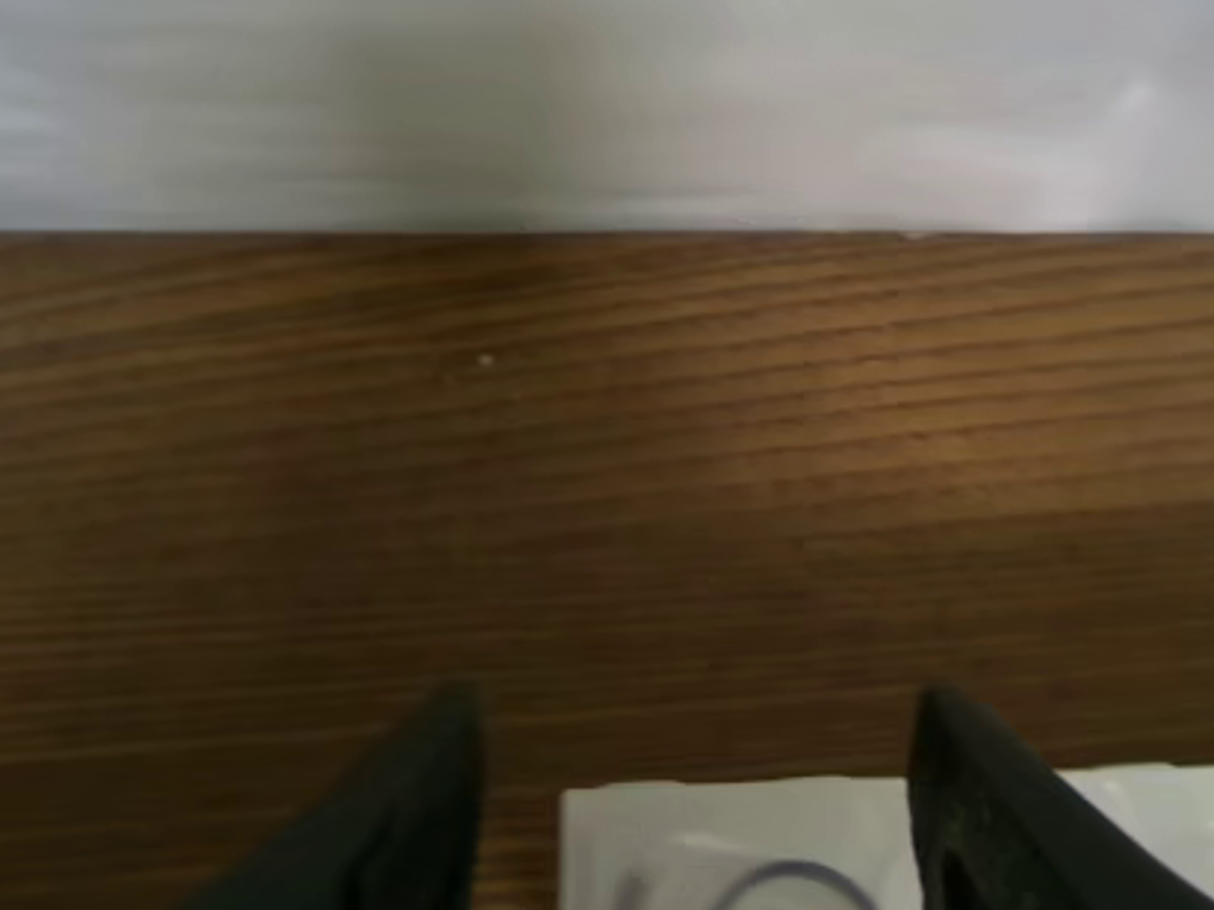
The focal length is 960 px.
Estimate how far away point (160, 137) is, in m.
0.221
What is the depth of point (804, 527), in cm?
22.7
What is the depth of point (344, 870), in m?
0.063
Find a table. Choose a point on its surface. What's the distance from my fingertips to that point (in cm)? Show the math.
Where the fingertips would meet: pixel (693, 740), depth ≈ 9.7 cm
Table: pixel (1061, 589), depth ≈ 22.6 cm
Forward = object depth - fingertip depth = 22.6 - 9.7 = 12.9 cm
Right of the fingertips ≈ 8.8 cm
Down from the fingertips ≈ 1.2 cm
Total distance = √(forward² + right² + down²) = √(12.9² + 8.8² + 1.2²) = 15.7 cm
